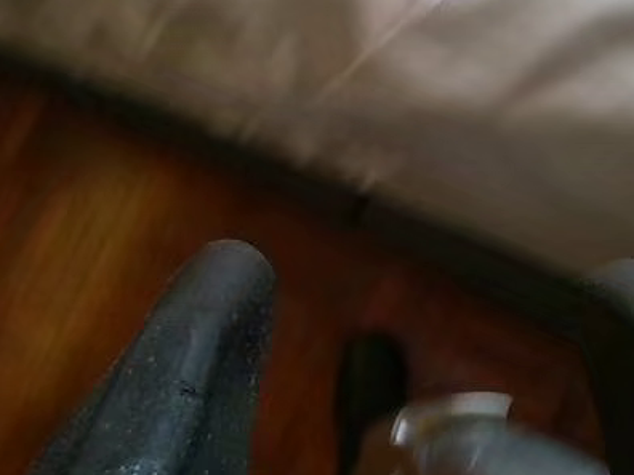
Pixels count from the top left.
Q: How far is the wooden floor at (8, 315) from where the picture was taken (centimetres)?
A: 72.7 centimetres.
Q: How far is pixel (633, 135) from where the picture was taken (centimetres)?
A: 27.3 centimetres.
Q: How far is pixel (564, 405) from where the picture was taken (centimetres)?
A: 68.0 centimetres.
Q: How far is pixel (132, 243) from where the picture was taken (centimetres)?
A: 72.4 centimetres.
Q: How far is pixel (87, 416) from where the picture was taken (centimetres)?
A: 6.5 centimetres.
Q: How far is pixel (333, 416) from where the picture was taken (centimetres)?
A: 68.8 centimetres.
